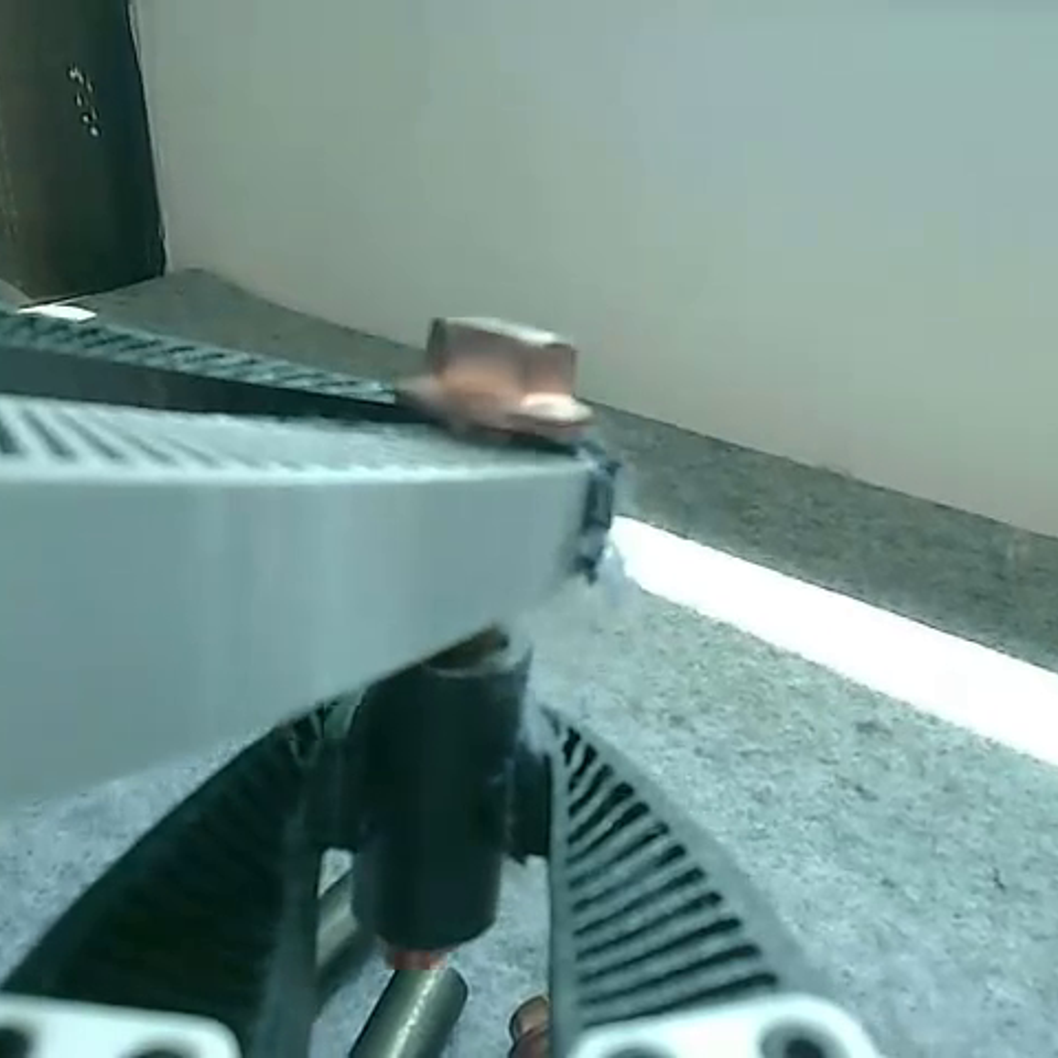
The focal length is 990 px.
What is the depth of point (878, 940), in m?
0.254
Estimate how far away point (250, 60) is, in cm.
63.0
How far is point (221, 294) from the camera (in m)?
0.711
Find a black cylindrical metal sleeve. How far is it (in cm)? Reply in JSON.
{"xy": [433, 739], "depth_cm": 11.1}
